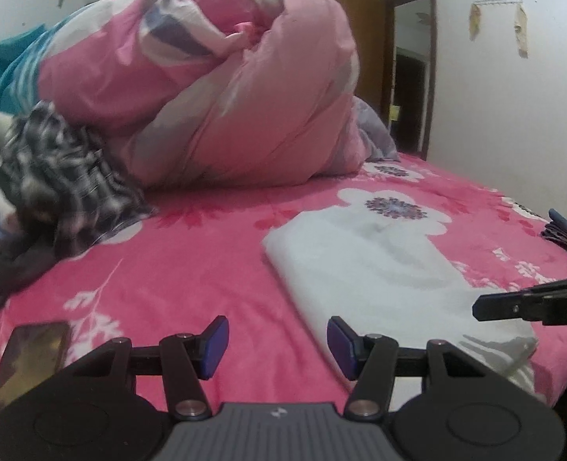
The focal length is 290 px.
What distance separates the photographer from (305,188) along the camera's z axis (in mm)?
648

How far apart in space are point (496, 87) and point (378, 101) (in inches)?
53.90

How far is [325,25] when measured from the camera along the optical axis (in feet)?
1.52

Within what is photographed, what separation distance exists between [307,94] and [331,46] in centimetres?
11.7

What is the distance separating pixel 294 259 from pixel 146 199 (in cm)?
39.0

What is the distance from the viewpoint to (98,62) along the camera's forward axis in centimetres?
39.2

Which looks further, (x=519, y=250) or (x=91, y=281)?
(x=519, y=250)

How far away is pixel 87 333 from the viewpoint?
212 millimetres

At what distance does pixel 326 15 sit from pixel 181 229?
48.2cm

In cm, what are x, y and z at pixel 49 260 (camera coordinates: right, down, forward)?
(-31.9, 3.4, 30.7)

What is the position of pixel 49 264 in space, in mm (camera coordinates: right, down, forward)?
(-318, 39, 306)

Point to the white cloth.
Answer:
(373, 276)

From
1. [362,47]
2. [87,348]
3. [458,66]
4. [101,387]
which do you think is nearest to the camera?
[101,387]

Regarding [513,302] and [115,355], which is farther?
[513,302]

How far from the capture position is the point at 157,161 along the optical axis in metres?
0.49

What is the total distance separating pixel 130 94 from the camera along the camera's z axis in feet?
1.43

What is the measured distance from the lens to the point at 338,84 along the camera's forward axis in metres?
0.55

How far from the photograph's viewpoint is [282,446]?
46 mm

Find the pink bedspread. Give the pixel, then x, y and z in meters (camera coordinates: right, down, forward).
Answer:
[181,267], at (-0.121, 0.043, 0.334)
